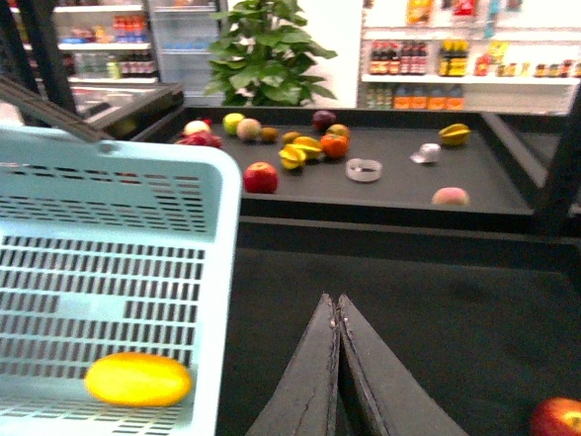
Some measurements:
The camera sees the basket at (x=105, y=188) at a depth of 42.1 cm.
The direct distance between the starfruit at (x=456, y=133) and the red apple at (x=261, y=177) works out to 69.5 cm.
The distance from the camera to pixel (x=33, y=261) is 52.2 cm.
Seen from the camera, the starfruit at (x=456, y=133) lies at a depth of 128.1 cm.
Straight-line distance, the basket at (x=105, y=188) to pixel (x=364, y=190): 74.9 cm.
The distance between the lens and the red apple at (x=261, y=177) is 101.4 cm.
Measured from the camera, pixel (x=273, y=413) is 6.2 cm away.
